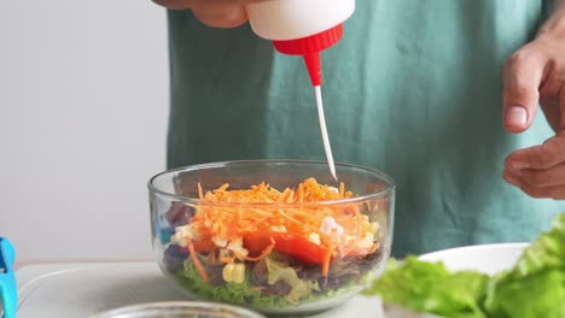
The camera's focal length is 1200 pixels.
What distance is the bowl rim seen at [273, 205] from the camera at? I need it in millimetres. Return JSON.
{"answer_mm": 926}
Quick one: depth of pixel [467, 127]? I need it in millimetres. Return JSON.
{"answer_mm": 1269}
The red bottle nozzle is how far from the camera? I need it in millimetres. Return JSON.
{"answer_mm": 978}
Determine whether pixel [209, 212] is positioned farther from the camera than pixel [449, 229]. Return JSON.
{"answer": false}
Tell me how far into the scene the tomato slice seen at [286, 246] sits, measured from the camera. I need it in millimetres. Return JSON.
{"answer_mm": 917}
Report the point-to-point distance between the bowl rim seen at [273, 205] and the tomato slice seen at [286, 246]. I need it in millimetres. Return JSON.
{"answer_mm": 34}
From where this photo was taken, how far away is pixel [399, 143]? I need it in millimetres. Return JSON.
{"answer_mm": 1275}
